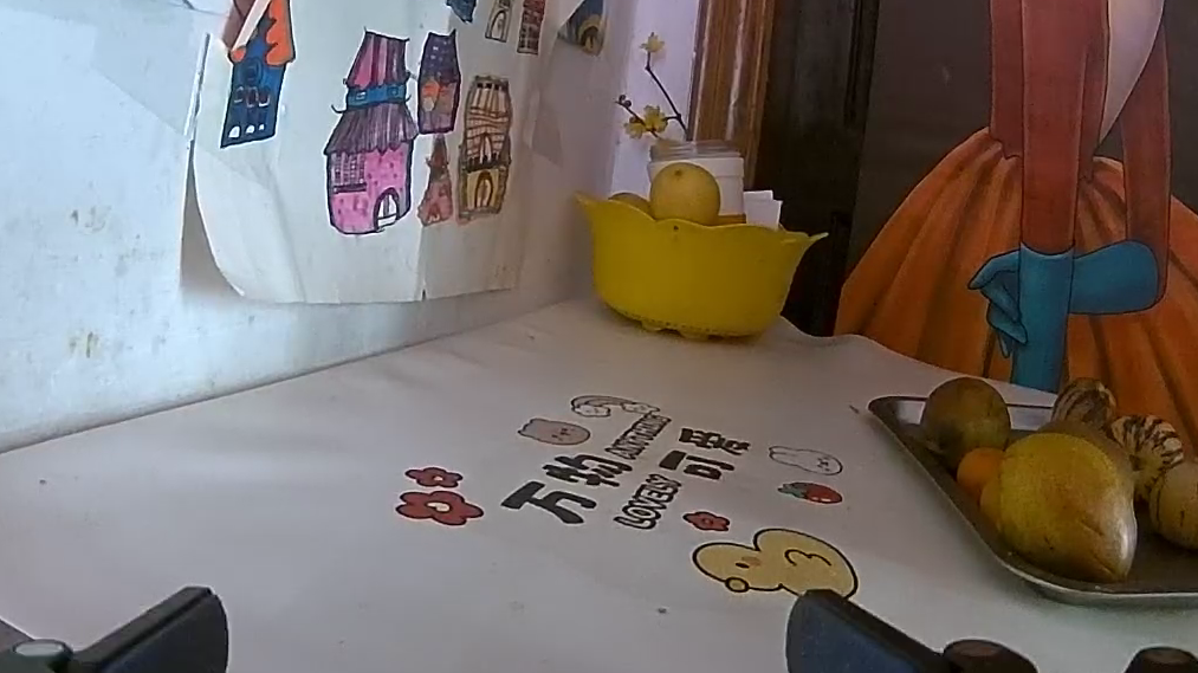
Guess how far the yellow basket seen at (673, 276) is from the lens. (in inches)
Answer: 27.1 in
